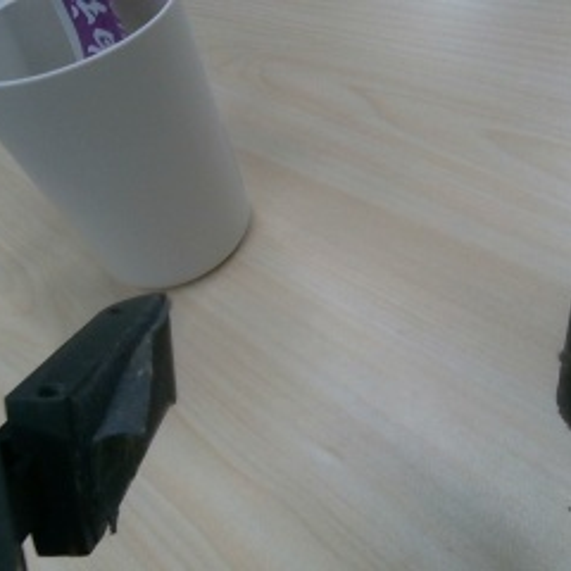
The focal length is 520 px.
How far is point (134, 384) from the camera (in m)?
0.080
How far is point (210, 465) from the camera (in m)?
0.166
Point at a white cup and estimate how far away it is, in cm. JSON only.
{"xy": [103, 122], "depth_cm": 15.4}
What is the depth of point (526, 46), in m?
0.274
